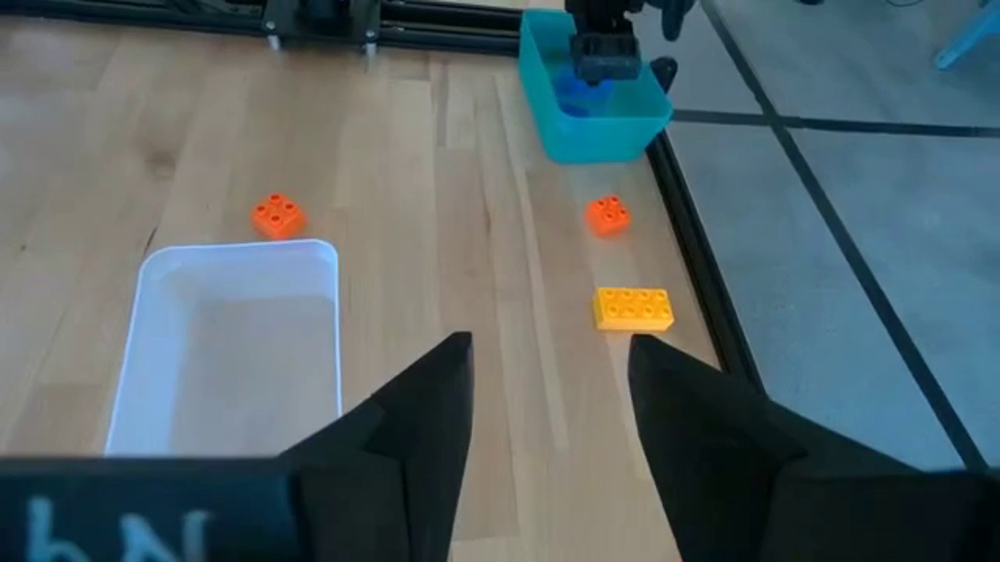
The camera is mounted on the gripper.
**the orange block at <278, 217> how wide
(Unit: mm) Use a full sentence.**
The true width of the orange block at <278, 217> is 38 mm.

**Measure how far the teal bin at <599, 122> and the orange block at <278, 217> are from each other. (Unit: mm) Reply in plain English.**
Straight-line distance, the teal bin at <599, 122> to the orange block at <278, 217>: 310 mm.

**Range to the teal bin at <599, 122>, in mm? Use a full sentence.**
The teal bin at <599, 122> lies at roughly 499 mm from the camera.

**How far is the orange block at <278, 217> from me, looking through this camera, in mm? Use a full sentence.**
From where the picture was taken, the orange block at <278, 217> is about 431 mm away.

